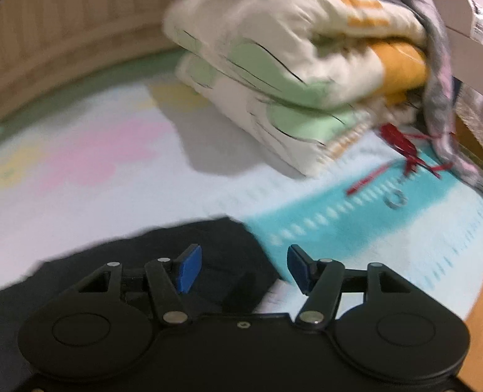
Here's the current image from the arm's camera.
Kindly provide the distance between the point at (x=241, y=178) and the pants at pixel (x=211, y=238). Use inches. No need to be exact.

5 in.

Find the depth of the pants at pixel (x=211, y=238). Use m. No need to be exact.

0.26 m.

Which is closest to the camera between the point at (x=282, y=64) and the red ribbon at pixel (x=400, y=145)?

The point at (x=282, y=64).

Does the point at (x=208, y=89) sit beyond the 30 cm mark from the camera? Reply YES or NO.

YES.

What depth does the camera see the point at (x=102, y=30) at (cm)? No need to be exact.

71 cm.

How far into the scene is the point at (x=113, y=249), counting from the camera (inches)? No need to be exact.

10 in.

